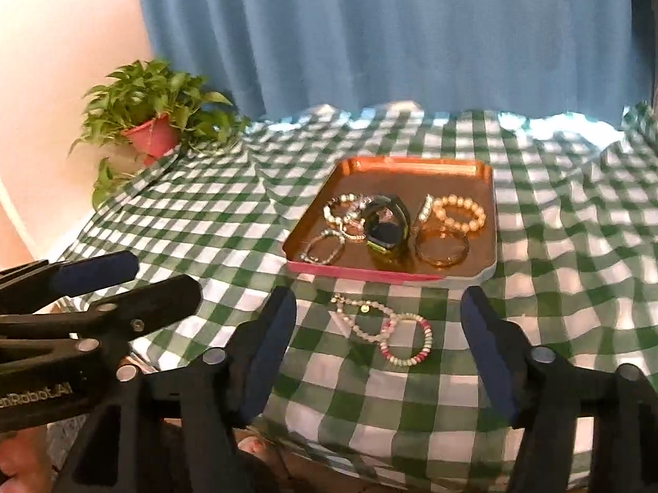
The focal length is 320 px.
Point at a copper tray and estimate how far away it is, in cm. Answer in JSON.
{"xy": [404, 177], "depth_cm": 50.7}
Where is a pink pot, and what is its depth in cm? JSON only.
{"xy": [154, 136], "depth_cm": 63.1}
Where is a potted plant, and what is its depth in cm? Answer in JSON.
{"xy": [151, 89], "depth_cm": 58.5}
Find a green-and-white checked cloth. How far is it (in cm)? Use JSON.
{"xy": [625, 262], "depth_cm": 27.3}
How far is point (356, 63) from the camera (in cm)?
66.1
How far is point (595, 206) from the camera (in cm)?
36.8
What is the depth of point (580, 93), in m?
0.531
